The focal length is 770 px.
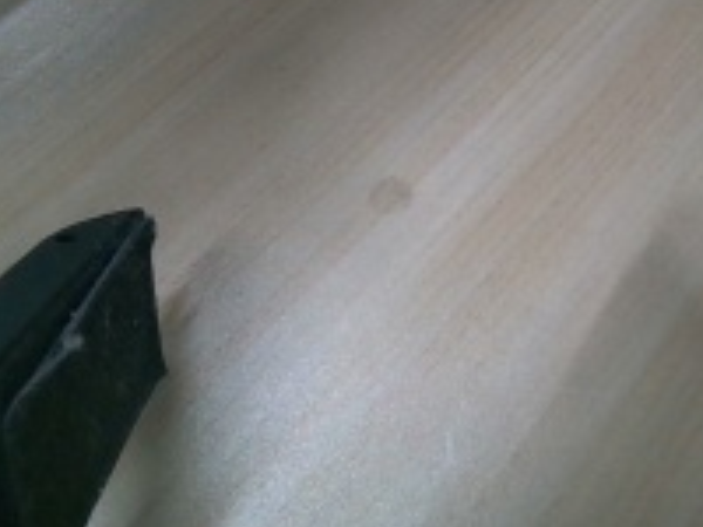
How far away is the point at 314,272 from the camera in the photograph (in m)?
0.11

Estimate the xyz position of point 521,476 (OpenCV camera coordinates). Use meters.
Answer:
(0.022, 0.027, 0.099)

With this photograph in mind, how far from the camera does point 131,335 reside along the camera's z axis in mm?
87

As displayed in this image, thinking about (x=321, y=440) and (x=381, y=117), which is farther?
(x=381, y=117)

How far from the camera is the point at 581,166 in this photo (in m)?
0.12

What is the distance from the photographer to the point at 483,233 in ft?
0.37

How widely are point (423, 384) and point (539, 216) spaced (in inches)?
1.24

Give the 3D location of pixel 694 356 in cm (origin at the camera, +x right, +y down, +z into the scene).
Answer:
(4.7, 1.3, 10.4)

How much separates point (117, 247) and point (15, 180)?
0.04 meters

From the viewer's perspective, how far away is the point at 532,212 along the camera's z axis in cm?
11.4

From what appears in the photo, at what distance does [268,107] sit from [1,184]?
4.3 cm

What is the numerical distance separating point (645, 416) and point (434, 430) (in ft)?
0.09

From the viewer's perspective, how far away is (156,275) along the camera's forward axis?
0.369 ft

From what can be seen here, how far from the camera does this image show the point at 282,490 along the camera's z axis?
99 mm

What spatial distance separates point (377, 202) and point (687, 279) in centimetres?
4.7

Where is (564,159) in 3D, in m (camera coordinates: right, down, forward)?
(0.034, -0.016, 0.118)

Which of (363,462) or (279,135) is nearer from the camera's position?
(363,462)

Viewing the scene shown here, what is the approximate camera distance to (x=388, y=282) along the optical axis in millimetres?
111

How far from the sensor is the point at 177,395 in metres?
0.10

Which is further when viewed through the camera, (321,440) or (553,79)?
(553,79)

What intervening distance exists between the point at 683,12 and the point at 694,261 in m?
0.05
